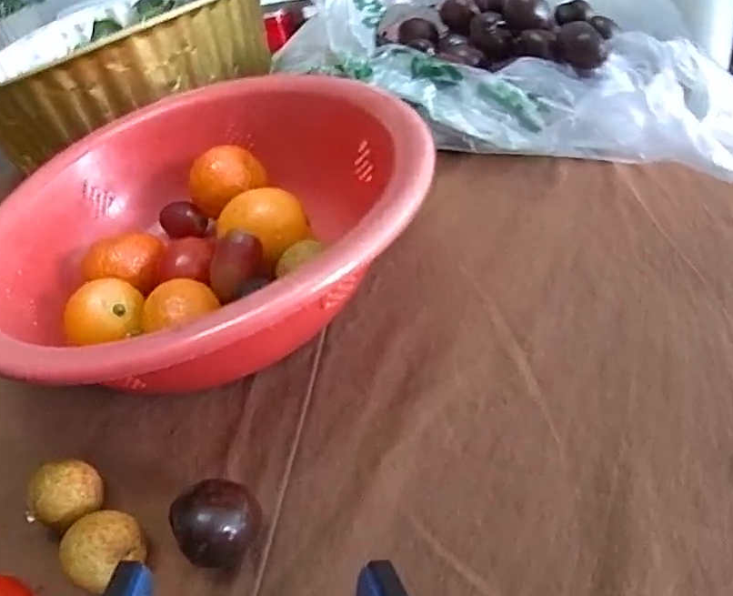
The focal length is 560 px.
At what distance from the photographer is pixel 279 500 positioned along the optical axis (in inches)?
6.33

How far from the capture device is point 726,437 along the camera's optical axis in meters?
0.16

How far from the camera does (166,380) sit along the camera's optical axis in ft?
0.54

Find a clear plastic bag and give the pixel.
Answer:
[521, 67]

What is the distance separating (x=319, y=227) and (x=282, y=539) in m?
0.14

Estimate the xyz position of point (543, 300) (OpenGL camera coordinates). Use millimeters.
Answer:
(70, 2, -214)

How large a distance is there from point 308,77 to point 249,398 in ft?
0.52

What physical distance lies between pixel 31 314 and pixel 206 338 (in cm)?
12.2

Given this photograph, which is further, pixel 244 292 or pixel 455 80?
pixel 455 80

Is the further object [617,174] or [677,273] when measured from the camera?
[617,174]

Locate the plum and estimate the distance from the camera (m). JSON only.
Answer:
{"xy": [215, 520], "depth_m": 0.135}

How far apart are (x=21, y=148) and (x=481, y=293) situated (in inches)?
12.07

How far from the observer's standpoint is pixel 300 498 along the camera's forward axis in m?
0.16

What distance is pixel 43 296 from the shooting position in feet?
0.71

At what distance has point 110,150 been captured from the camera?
25.9cm

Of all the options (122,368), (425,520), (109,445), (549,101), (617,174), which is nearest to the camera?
(122,368)

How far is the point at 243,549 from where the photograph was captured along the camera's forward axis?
13.8 cm

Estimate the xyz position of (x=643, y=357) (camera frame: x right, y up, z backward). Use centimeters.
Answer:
(10.4, -1.6, -19.0)

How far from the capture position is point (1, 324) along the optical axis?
0.17 metres
